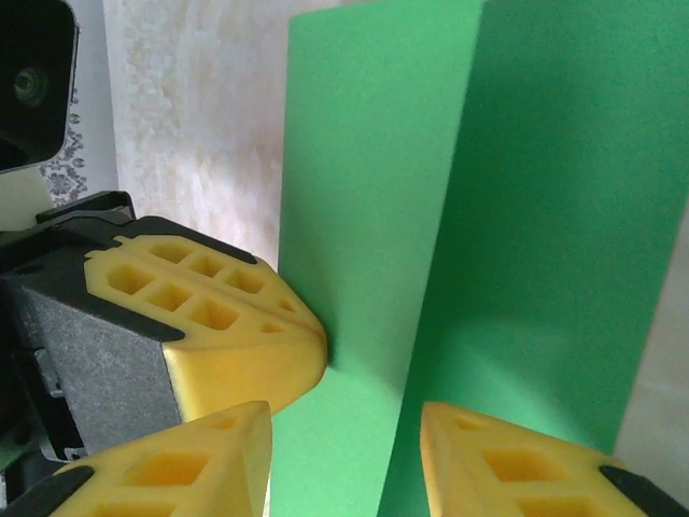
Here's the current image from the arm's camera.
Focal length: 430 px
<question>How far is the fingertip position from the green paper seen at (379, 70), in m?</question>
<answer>I estimate 0.077 m.</answer>
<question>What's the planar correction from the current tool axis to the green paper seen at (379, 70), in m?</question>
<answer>You'd move 0.007 m right and 0.070 m up.</answer>
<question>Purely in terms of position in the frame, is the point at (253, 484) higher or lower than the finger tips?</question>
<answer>The point at (253, 484) is lower in the frame.</answer>
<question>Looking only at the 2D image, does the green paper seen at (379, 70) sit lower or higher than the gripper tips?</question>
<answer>In the 2D image, the green paper seen at (379, 70) appears higher than the gripper tips.</answer>
